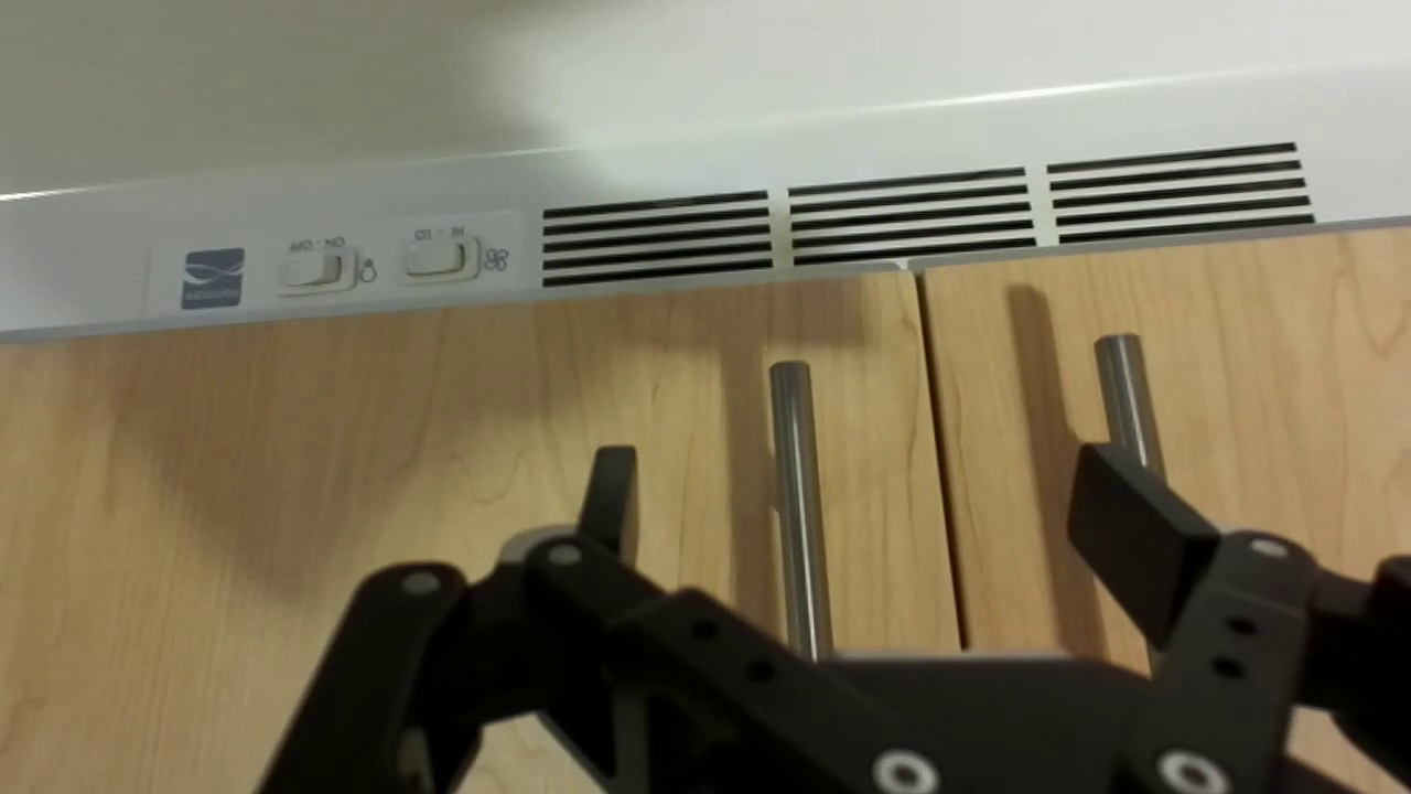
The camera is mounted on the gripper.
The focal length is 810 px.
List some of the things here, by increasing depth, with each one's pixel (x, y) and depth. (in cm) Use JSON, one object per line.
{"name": "wooden cabinet", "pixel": [1279, 369], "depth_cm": 24.5}
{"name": "wooden cabinet", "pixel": [189, 519], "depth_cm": 26.5}
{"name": "white range hood", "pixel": [165, 162], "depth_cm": 29.9}

